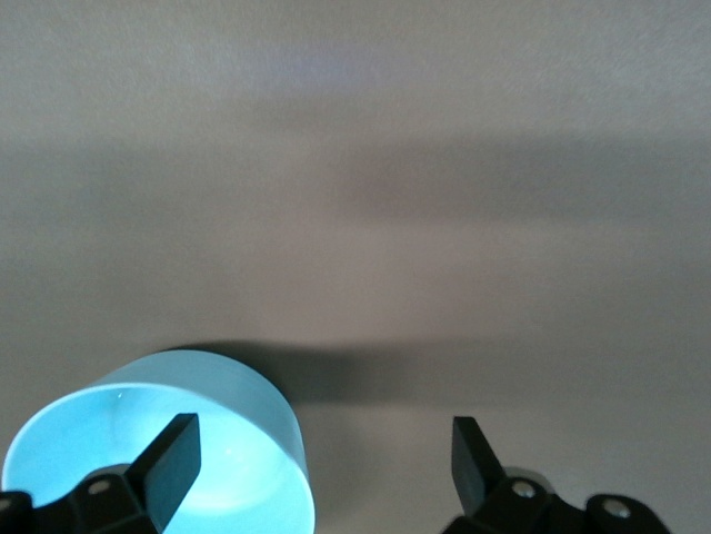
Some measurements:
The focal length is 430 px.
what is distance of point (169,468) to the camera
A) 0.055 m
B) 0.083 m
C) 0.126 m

C) 0.126 m

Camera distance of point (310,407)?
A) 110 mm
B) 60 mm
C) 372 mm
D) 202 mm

D) 202 mm

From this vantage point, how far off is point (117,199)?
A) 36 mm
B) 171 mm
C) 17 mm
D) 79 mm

B) 171 mm

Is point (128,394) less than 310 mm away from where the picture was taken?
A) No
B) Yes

B) Yes

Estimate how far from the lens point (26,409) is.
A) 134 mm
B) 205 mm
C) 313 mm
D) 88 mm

B) 205 mm

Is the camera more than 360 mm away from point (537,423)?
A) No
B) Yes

A) No

